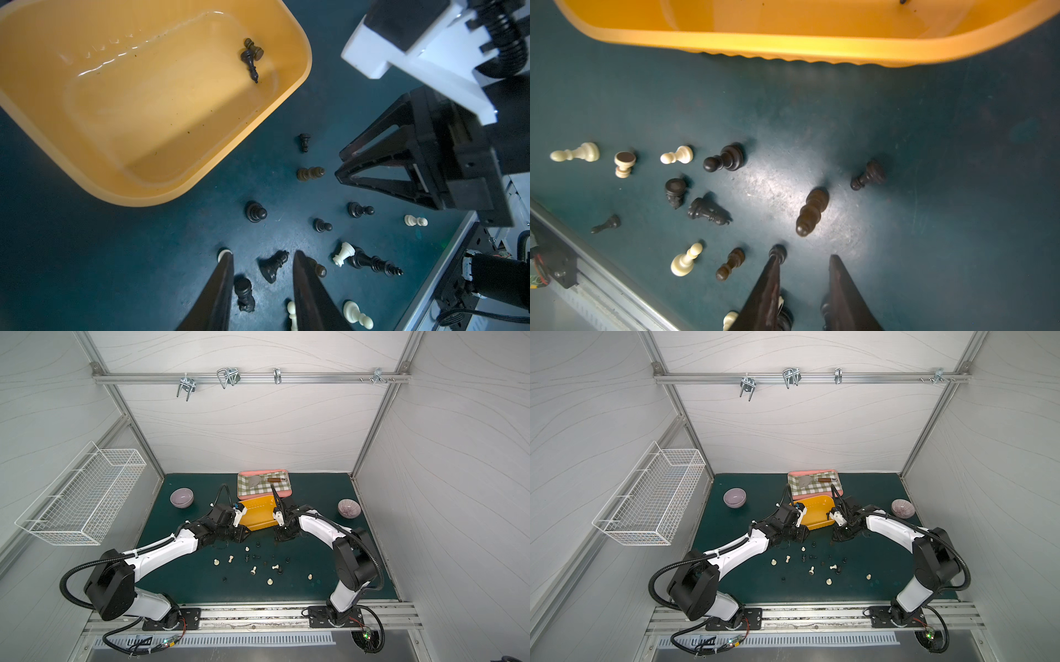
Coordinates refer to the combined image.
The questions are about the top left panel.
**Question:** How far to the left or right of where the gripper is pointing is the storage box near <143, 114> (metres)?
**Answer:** Left 0.122 m.

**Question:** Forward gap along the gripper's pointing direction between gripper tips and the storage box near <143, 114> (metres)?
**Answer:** 0.128 m.

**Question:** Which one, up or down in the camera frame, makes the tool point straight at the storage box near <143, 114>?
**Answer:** Up.

